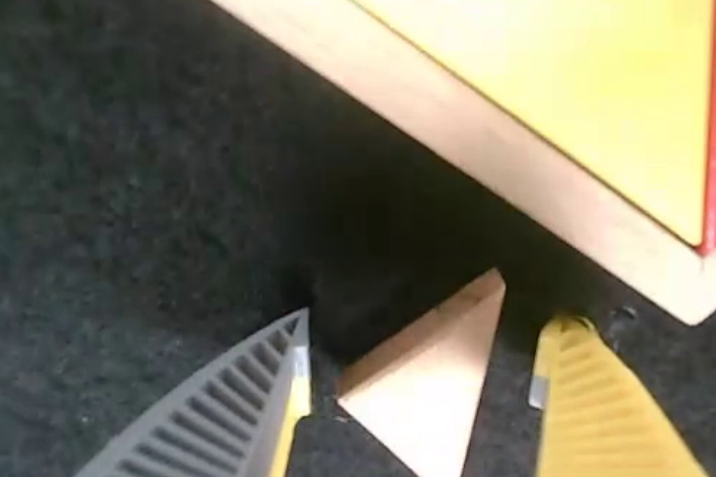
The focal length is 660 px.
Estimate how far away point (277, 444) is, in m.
0.102
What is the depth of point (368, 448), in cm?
12.5
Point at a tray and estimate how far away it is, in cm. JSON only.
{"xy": [483, 129], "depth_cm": 9.4}
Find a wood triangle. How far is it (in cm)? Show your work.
Position in the image: (425, 389)
Edge pixels: (359, 359), (482, 389)
Span in the image = sqrt((482 - 359)^2 + (389 - 359)^2) = 127 px
Actual span ≈ 2.3 cm
Depth = focal length * actual span / span in the image = 660 * 2.3 / 127 = 12.0 cm
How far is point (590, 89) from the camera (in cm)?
9.3
